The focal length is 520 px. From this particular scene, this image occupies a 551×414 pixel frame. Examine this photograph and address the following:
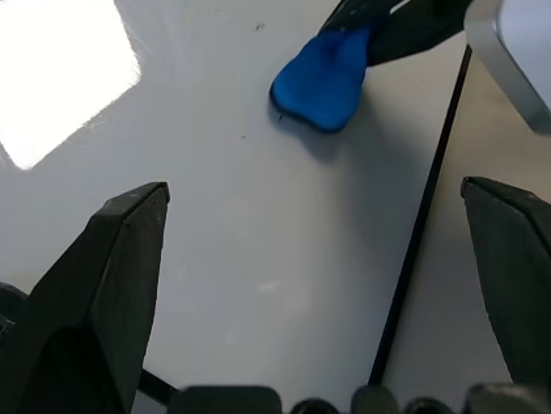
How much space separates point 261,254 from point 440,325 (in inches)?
2.94

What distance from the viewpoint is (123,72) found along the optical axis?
0.185 metres

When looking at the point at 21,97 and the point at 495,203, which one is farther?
the point at 21,97

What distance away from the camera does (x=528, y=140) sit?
25.2 cm

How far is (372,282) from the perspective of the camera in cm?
20.2

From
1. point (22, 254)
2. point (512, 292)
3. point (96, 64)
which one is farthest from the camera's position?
point (96, 64)

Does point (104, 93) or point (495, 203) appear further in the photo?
point (104, 93)

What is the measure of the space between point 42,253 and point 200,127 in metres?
0.072

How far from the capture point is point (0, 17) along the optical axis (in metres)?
0.170

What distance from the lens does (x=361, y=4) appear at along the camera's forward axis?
0.688ft

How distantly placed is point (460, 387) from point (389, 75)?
0.484 feet

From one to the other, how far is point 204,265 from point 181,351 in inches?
1.12

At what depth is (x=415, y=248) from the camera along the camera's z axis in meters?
0.219

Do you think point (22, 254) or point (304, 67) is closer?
point (22, 254)

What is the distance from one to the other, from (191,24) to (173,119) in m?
0.048

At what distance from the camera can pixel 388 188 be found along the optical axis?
225mm

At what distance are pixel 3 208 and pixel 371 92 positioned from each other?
0.543ft

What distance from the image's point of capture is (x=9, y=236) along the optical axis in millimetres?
147

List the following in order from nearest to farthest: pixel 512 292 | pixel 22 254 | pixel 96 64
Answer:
pixel 512 292
pixel 22 254
pixel 96 64

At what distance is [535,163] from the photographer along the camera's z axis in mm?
242

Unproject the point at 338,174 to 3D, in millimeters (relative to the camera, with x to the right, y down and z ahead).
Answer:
(26, -13, 214)

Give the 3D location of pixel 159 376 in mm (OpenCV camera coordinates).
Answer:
(-34, 49, 153)

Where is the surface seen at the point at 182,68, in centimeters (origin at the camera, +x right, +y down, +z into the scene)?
(-3.6, -5.4, 19.7)
